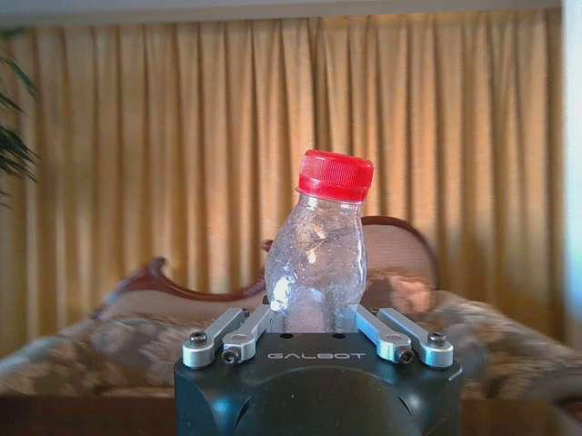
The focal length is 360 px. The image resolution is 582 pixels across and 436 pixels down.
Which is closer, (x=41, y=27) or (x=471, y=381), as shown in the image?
(x=471, y=381)

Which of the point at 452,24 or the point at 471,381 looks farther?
the point at 452,24

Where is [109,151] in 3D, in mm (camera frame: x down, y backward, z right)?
(-453, -2323, -1162)

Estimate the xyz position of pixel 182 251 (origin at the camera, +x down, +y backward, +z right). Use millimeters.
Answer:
(203, -2320, -681)

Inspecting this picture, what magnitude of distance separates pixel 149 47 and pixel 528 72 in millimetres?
2458

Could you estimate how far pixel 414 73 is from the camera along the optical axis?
2289 millimetres

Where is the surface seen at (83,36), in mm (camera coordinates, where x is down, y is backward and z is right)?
(-1204, -2314, -1335)

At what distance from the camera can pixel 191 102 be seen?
230.3 cm

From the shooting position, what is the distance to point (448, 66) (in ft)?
7.487

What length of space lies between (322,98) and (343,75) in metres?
0.199

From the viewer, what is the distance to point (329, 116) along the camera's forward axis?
7.540ft

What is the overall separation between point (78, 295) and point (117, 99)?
1322 mm

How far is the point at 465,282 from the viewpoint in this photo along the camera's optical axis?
7.485ft

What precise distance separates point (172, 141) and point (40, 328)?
151.8cm

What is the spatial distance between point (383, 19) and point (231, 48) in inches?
39.39

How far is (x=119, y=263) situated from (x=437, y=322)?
77.03 inches

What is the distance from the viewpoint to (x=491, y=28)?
7.463ft

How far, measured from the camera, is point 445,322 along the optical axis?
132.0 cm

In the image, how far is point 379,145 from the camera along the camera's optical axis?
230.5 centimetres

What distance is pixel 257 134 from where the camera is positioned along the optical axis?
2.292 metres
